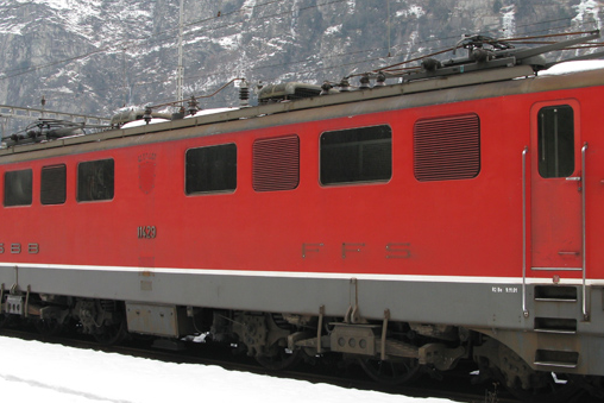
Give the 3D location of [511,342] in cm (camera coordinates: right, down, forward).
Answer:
(223, 150, 774)

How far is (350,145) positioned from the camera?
9.24 m

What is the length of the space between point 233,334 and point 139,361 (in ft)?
5.16

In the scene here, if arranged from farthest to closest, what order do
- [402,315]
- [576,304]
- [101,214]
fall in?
[101,214], [402,315], [576,304]

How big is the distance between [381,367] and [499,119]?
375cm

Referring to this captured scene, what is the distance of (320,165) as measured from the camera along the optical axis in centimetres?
954

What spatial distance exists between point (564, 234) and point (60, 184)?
31.6ft

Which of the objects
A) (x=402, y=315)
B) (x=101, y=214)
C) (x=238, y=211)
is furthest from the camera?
(x=101, y=214)

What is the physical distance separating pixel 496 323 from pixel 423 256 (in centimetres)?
117

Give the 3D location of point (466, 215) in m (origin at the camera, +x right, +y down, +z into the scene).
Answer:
(1.81, 0.16, 8.09)

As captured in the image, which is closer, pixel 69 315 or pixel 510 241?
pixel 510 241

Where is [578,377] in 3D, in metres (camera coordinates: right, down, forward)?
(3.03, 1.93, 7.95)

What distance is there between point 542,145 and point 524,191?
517 mm

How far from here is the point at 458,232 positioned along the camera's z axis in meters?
8.14

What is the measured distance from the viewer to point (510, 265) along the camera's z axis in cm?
775

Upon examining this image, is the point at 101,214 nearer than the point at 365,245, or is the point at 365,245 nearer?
the point at 365,245

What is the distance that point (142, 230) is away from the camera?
12085mm

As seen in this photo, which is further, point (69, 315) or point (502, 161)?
point (69, 315)

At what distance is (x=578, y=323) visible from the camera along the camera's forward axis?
7257 mm

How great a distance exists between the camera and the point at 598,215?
7.26 m

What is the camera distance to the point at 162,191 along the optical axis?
11.8 metres

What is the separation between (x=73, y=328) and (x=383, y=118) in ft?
31.5

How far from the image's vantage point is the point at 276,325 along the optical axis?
34.3 feet
